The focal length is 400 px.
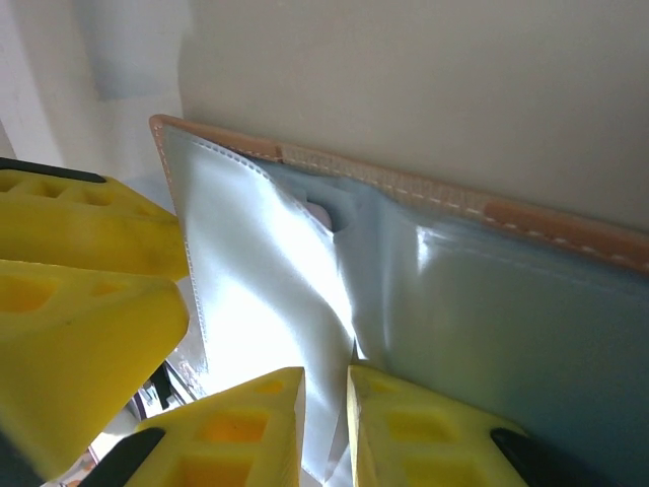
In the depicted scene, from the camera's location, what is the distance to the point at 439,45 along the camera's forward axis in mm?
52

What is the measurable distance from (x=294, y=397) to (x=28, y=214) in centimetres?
8.6

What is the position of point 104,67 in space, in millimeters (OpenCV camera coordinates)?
(-81, -65, 147)

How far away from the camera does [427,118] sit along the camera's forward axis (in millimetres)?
58

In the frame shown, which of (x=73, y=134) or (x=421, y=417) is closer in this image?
(x=421, y=417)

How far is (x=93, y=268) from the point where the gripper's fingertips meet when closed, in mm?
74

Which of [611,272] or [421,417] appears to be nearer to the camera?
[611,272]

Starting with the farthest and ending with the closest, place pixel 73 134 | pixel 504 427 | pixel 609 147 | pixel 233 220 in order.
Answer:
pixel 73 134, pixel 233 220, pixel 504 427, pixel 609 147

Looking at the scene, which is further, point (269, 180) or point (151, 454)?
point (269, 180)

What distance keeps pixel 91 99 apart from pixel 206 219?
0.114m

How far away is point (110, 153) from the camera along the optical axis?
18.5cm

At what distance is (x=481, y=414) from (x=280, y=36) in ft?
0.251

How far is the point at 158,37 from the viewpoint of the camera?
0.108m

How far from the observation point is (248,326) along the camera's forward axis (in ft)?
0.367

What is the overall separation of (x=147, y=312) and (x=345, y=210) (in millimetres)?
50

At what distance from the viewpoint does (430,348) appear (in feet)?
0.227

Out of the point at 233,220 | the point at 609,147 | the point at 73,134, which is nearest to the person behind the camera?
the point at 609,147

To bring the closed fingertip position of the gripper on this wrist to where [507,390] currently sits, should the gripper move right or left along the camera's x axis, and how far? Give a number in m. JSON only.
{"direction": "right", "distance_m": 0.028}

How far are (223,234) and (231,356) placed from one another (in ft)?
0.156

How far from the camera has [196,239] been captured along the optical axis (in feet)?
0.379

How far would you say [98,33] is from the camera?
13.9cm

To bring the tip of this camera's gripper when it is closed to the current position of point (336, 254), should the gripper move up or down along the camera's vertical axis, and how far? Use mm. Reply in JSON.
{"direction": "up", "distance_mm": 32}

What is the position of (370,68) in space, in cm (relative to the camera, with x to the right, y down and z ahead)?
(0.7, -2.7, 6.2)

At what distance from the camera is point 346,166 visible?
7.0 centimetres

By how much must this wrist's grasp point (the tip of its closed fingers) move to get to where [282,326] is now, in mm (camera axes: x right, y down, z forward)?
(-11, -13, 5)

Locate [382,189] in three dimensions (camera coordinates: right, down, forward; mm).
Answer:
(10, -9, 65)
